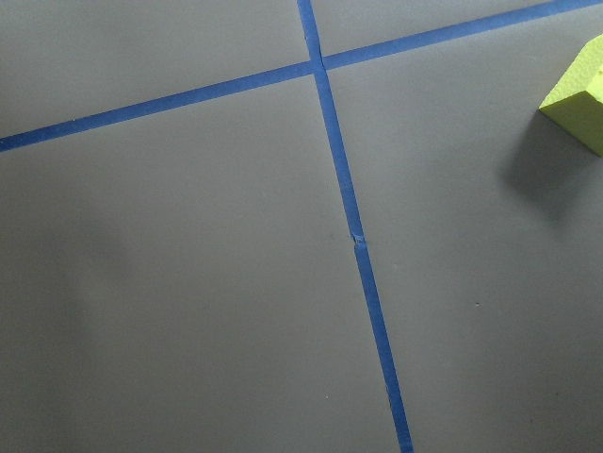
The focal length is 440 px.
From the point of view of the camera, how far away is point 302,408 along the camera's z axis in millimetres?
341

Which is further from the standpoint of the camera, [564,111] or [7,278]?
[7,278]

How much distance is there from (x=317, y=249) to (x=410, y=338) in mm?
99

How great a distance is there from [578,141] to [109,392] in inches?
15.99

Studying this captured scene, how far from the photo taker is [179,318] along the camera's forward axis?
339 millimetres

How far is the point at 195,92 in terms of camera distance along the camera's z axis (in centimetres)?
32.8

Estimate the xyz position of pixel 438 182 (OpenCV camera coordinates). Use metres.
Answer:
(0.103, -0.035, 0.329)

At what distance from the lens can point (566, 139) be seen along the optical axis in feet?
1.068

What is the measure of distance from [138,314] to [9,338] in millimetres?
105

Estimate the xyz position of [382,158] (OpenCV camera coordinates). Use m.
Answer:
(0.061, -0.053, 0.329)

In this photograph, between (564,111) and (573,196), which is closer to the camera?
(564,111)

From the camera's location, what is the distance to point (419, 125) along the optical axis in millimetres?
327

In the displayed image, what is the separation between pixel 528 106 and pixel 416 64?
0.088 metres

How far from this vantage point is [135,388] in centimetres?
34.2

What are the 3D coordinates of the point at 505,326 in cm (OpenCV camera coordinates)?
(15.5, 7.4, 33.5)

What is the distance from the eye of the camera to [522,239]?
1.084 ft

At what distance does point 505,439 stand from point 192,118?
344 millimetres

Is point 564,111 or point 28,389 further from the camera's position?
point 28,389

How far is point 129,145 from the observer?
13.04 inches

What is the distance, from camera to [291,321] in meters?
0.337

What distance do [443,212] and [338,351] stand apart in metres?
0.132
